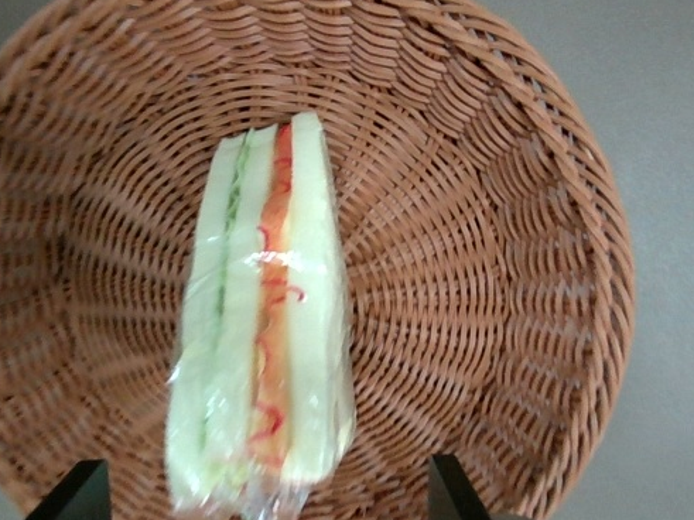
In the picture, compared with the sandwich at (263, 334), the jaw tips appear lower.
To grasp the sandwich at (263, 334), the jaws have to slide left.
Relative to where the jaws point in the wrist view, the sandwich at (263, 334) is 1.4 in up.
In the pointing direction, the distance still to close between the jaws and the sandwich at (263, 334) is 0.5 in.
